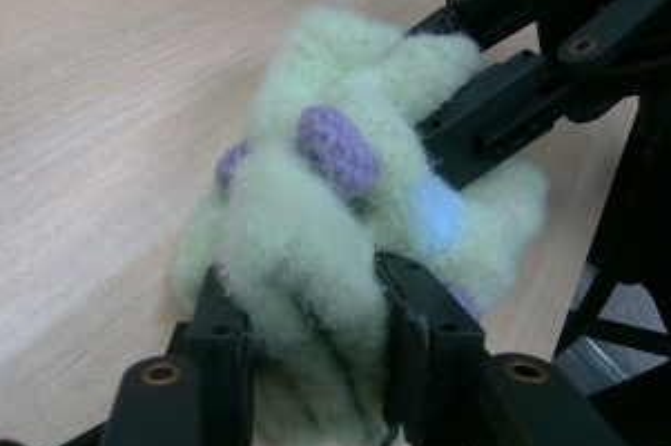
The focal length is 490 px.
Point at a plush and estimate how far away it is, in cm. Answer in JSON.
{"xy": [288, 177], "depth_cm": 8.4}
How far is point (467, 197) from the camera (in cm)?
11.9
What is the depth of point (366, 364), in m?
0.084
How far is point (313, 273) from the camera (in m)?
0.077
